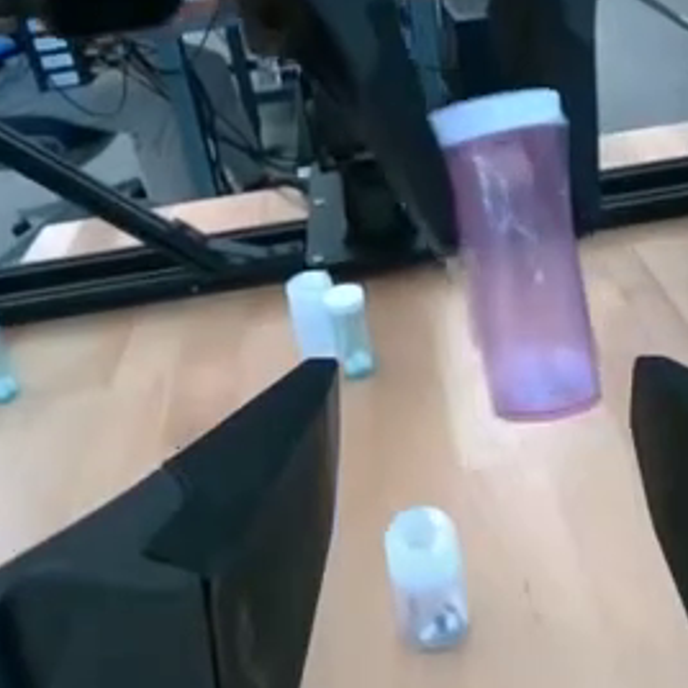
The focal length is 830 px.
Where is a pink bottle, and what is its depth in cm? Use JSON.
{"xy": [504, 129], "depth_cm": 15.7}
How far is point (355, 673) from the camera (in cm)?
37.7
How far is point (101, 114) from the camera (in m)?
1.923
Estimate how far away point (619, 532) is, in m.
0.427
